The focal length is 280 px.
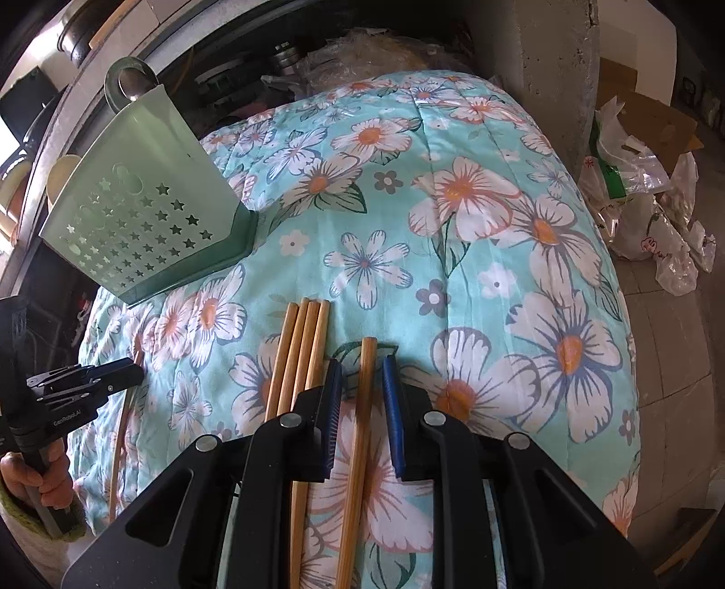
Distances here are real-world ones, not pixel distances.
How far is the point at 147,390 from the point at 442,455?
22.1 cm

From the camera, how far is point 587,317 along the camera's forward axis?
9.5 cm

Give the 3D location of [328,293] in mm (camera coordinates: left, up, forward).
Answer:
(16, 3, 145)

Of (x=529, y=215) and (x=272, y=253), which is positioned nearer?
(x=529, y=215)

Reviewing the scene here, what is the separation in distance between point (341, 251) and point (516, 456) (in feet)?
0.420

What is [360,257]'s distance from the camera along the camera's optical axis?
147 mm

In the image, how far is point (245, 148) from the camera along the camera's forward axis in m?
0.281

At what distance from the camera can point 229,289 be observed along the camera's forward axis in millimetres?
166

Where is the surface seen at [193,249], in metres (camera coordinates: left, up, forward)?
(0.126, 0.038, 0.184)

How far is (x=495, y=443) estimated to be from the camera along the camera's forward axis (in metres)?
0.070

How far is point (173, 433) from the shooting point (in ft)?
0.466

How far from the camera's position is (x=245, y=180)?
242mm

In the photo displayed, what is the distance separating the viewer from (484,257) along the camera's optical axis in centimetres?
11.8

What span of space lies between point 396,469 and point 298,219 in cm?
15.2

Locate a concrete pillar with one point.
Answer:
[552,59]

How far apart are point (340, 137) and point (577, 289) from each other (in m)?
0.210

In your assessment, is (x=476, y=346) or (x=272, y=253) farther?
(x=272, y=253)

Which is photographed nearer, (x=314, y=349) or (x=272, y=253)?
(x=314, y=349)
